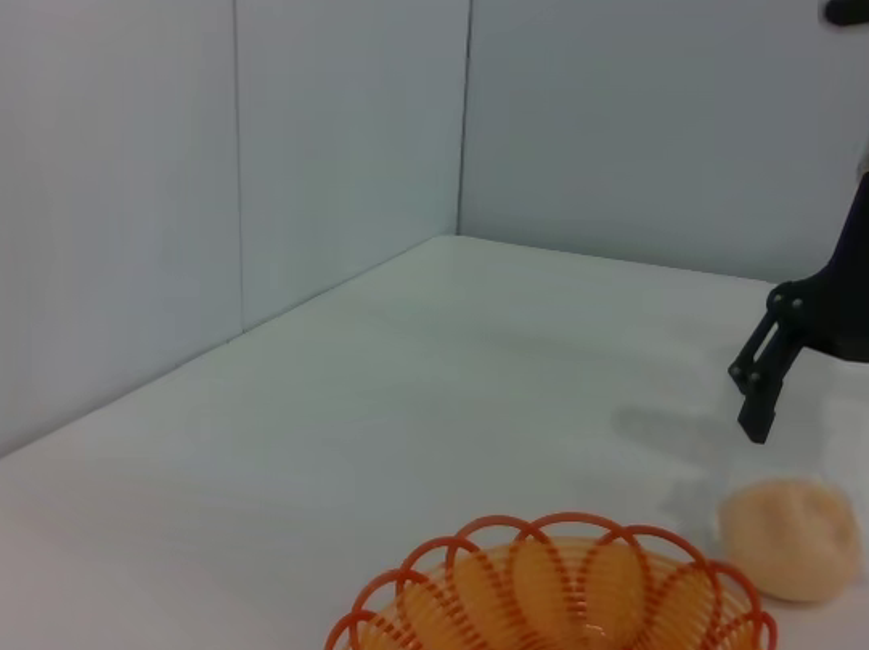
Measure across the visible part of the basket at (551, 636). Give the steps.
Physical size ≈ 15.7 cm
Edge pixels: (341, 618), (773, 618)
Size in the image = 773 - 341 = 432 px
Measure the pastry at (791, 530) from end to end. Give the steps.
Physical size ≈ 5.5 cm
Edge pixels: (791, 479), (791, 602)
Size in the image = 602 - 479 = 123 px
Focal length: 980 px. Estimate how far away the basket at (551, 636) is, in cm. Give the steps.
Depth = focal length * physical size / size in the image = 980 * 15.7 / 432 = 35.6 cm
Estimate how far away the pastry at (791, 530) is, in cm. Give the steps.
Depth = focal length * physical size / size in the image = 980 * 5.5 / 123 = 43.8 cm
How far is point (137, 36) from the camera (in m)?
0.57
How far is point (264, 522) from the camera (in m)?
0.49
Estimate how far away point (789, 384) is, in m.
0.69
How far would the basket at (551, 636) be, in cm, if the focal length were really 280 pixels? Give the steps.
Depth = focal length * physical size / size in the image = 280 * 15.7 / 432 = 10.2 cm
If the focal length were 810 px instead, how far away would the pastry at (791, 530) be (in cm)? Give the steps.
Depth = focal length * physical size / size in the image = 810 * 5.5 / 123 = 36.2 cm
